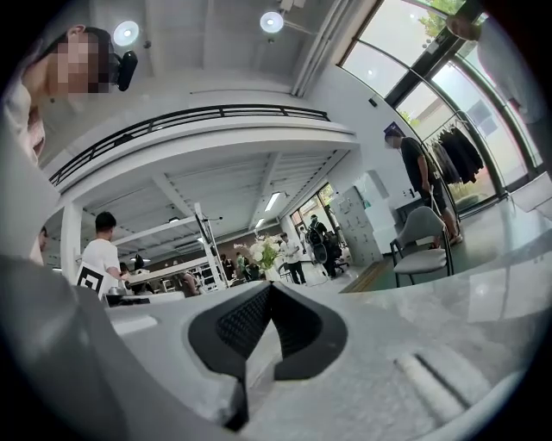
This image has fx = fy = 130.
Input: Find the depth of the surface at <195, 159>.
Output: 4.8 feet.
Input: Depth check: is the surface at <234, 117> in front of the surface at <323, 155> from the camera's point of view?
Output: Yes.
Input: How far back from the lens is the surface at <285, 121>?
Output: 5.7 feet.
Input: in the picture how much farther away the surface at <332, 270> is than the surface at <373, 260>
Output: 2.1 feet.
